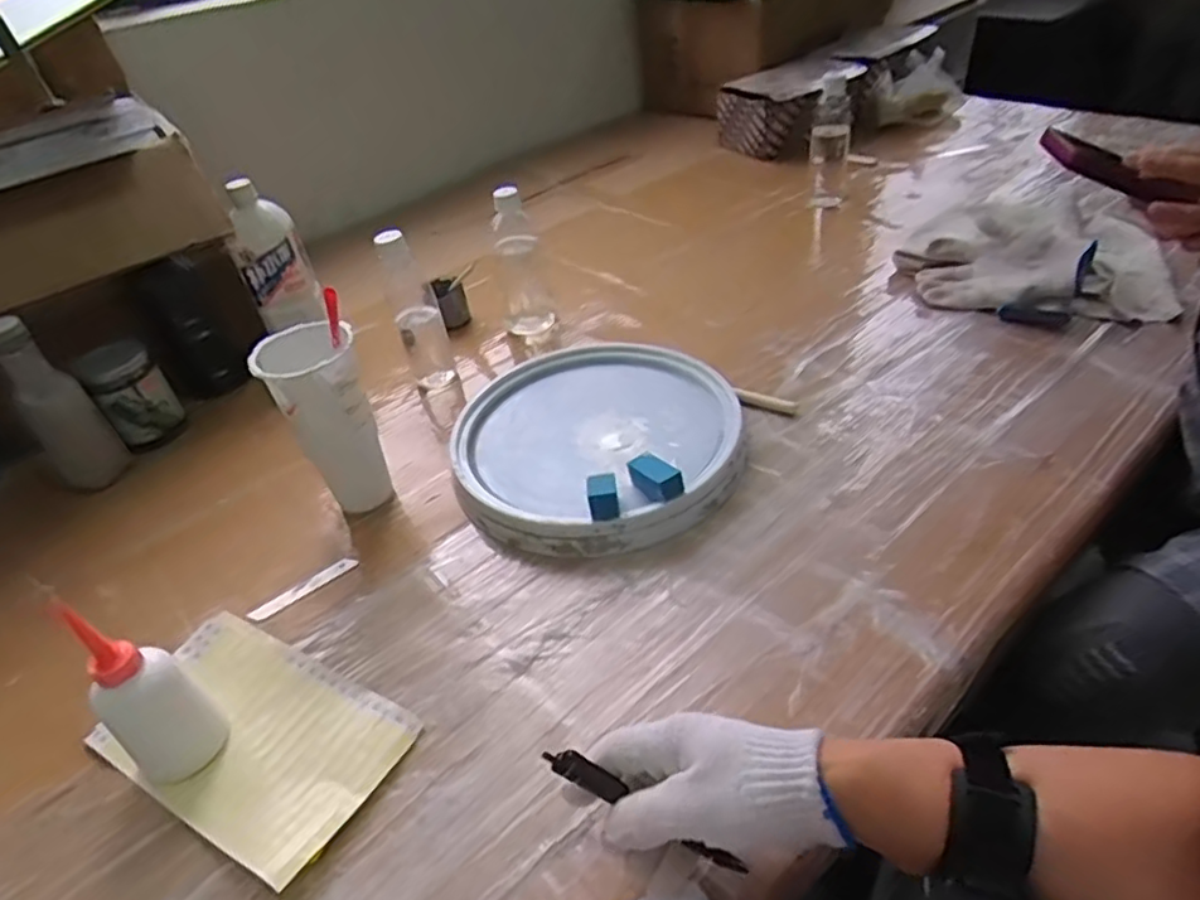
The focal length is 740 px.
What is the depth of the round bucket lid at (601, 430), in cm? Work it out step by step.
Edges: (449, 449), (745, 449)
Real size ≈ 31.0 cm
Size in the image = 745 - 449 = 296 px
Depth = focal length * real size / size in the image = 740 * 31.0 / 296 = 77.5 cm
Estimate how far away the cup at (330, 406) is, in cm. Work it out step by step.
Edges: (299, 324), (349, 515)
Real size ≈ 18.9 cm
Size in the image = sqrt((349 - 299)^2 + (515 - 324)^2) = 197 px
Depth = focal length * real size / size in the image = 740 * 18.9 / 197 = 71.0 cm
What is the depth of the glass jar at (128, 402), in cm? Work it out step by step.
Edges: (100, 346), (166, 441)
Real size ≈ 14.0 cm
Size in the image = sqrt((166 - 100)^2 + (441 - 346)^2) = 116 px
Depth = focal length * real size / size in the image = 740 * 14.0 / 116 = 89.3 cm
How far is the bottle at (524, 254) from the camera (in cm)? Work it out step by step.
Edges: (502, 185), (535, 340)
Real size ≈ 20.8 cm
Size in the image = sqrt((535 - 502)^2 + (340 - 185)^2) = 158 px
Depth = focal length * real size / size in the image = 740 * 20.8 / 158 = 97.4 cm
